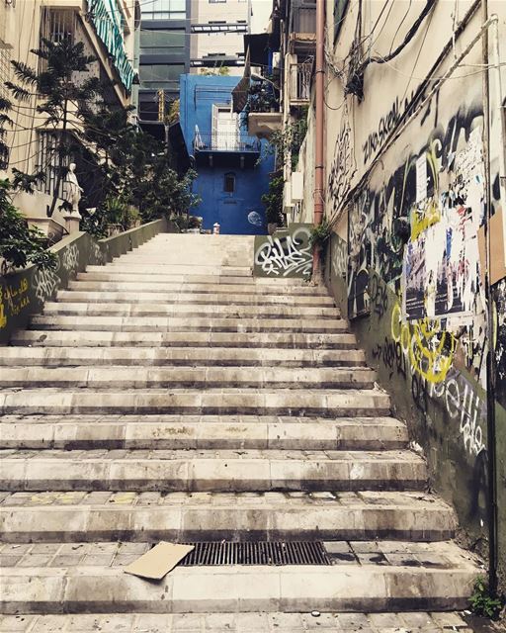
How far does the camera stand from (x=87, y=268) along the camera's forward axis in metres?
8.64

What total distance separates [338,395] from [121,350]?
2806mm

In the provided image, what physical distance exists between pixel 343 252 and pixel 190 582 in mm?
5486

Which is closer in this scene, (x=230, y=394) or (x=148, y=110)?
(x=230, y=394)

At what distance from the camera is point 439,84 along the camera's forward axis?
12.4 feet

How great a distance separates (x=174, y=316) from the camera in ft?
22.5

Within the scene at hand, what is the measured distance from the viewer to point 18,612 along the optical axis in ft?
8.79

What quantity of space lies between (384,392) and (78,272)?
597cm

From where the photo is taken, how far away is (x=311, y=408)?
489 centimetres

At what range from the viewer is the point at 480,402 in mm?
3074

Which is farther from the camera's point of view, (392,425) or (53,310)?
(53,310)

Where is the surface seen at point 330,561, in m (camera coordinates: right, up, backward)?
(0.53, -1.67, -3.03)

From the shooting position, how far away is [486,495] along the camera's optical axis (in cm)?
299

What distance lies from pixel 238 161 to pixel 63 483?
80.5 feet

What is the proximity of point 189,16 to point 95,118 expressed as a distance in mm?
32969

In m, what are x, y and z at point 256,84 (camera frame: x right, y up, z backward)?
(0.16, 10.82, -20.72)

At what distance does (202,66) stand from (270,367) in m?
39.8

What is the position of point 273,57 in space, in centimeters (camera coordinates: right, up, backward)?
(101, 1283, -2203)

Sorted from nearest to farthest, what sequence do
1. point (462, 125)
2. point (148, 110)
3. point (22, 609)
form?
point (22, 609), point (462, 125), point (148, 110)

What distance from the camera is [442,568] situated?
295cm

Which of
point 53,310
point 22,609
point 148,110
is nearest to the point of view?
point 22,609

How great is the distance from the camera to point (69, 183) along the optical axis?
1073cm

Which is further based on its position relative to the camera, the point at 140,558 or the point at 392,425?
the point at 392,425
